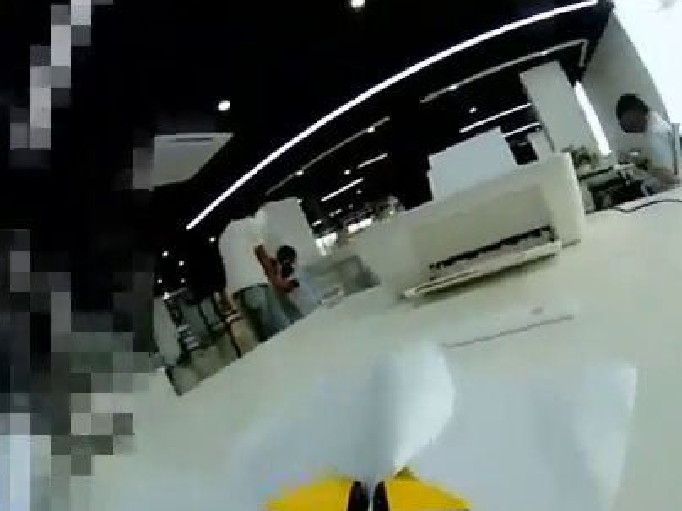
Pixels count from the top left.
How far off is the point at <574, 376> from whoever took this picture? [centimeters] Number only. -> 17.7
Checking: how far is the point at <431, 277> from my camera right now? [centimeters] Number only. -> 68.0
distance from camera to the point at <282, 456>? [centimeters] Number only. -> 24.7
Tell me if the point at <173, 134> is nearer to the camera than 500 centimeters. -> Yes.
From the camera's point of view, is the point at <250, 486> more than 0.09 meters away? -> Yes.
